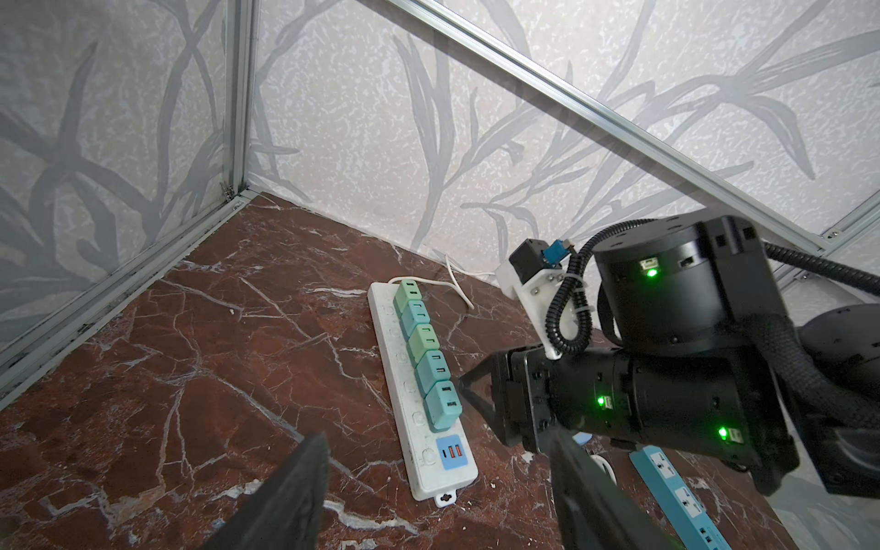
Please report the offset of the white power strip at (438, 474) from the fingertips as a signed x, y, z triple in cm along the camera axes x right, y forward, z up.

(0.0, 25.3, -16.0)

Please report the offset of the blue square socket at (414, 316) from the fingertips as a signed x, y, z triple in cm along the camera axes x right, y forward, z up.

(-3.4, 35.0, -0.6)

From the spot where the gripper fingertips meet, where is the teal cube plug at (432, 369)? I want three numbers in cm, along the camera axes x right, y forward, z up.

(-0.7, 29.5, -6.2)

